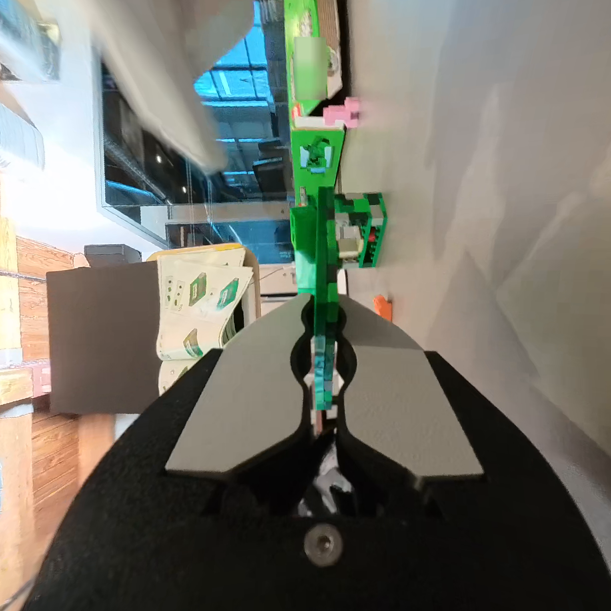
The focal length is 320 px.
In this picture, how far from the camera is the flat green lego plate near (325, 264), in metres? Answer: Roughly 0.101 m.
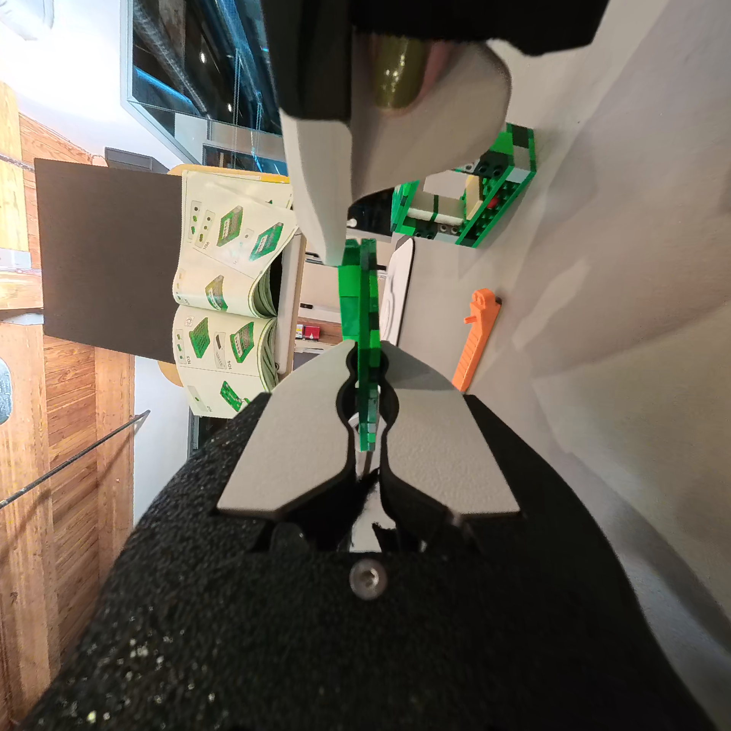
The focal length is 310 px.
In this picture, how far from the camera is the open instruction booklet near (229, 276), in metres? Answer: Roughly 0.399 m.
